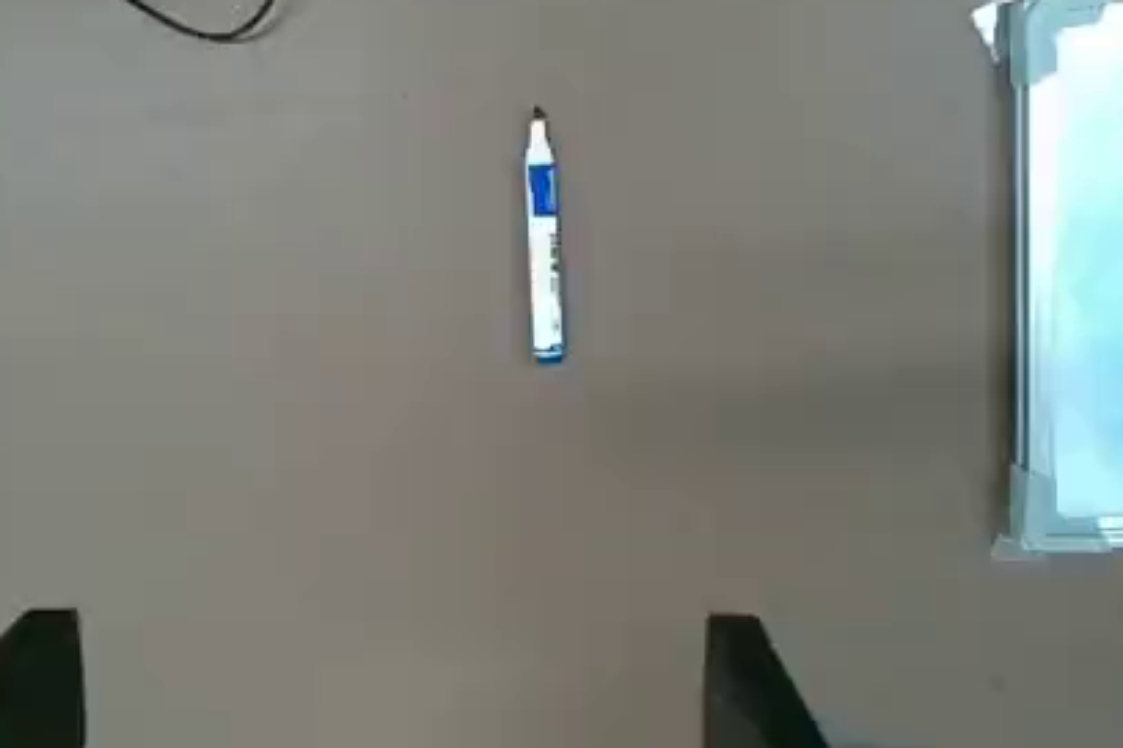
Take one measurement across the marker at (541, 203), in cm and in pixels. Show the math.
Real size ≈ 13.5 cm
Endpoints: (538, 108), (548, 361)
Size in pixels = √((548 - 538)² + (361 - 108)²) = 253 px
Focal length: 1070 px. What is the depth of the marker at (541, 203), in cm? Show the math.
Distance = focal length × real size / size in pixels = 1070 × 13.5 / 253 = 57.1 cm
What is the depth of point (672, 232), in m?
0.578
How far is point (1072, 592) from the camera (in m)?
0.587
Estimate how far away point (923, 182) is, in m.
0.568
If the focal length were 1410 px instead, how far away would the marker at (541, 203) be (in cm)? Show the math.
Distance = focal length × real size / size in pixels = 1410 × 13.5 / 253 = 75.2 cm
